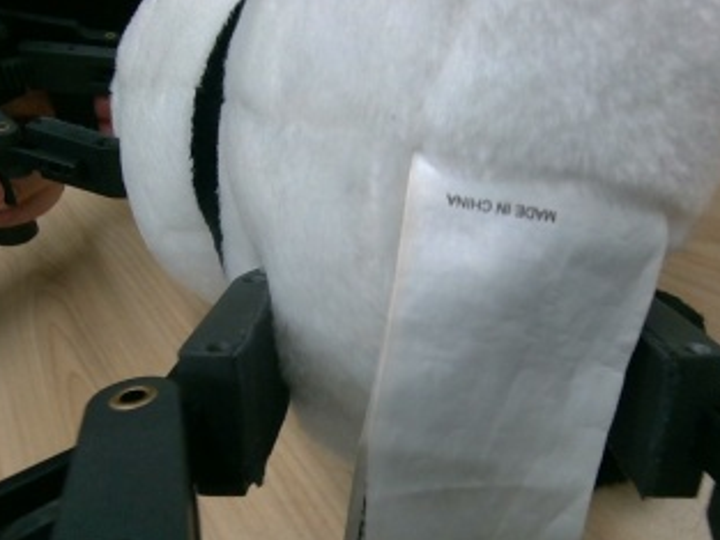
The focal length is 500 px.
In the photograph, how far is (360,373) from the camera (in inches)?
3.17

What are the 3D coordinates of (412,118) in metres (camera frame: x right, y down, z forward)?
(0.007, -0.020, 0.064)

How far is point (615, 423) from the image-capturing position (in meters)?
0.079

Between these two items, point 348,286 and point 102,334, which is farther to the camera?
point 102,334

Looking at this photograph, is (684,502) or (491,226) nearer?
(491,226)

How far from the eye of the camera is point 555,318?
0.064 m

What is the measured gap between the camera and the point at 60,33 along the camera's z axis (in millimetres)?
242

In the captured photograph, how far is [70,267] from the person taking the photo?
322 mm

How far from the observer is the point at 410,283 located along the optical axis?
0.063 m

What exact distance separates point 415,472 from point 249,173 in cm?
6.6

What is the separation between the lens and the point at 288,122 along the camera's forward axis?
3.66 inches

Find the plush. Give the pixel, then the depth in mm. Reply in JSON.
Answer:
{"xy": [454, 143], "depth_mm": 60}

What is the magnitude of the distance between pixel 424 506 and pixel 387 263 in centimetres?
3.6

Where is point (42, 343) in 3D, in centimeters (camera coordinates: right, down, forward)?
(-17.8, 4.2, 28.9)

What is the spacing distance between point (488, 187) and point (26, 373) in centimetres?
30.1

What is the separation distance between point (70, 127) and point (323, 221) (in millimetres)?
146

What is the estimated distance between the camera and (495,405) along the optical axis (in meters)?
0.068

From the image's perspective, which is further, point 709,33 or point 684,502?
point 684,502

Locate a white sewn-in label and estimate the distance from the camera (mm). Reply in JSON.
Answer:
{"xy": [511, 364], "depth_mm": 66}
